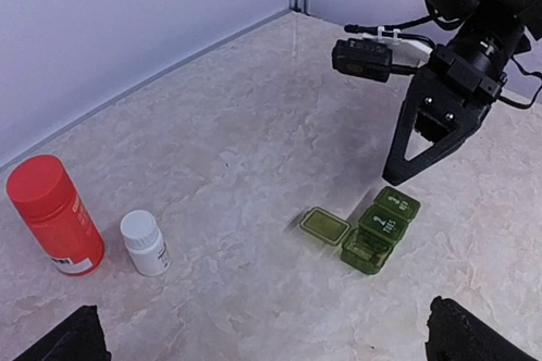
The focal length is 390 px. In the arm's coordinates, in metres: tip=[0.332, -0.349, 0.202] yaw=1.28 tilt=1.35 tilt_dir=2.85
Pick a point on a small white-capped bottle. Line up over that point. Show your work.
Small white-capped bottle: pixel (145, 244)
Going straight down, the gripper lands: below the picture
Gap right in the picture ~ -0.093 m
Gap up in the picture ~ 0.131 m
Picture right, in the arm's axes = (cos(yaw), sin(yaw)) = (cos(1.28), sin(1.28)) = (0.287, 0.958)
Picture up, in the arm's axes = (-sin(yaw), cos(yaw)) = (-0.958, 0.287)
Move = gap right * picture right + gap up * picture up = -0.093 * (0.287, 0.958) + 0.131 * (-0.958, 0.287) = (-0.152, -0.051) m
New position = tip + move = (0.332, -0.349) + (-0.152, -0.051) = (0.180, -0.400) m
Length of the move = sqrt((-0.152)**2 + (-0.051)**2) = 0.160 m
Lined up already (within 0.02 m)? 0.160 >= 0.02, so no
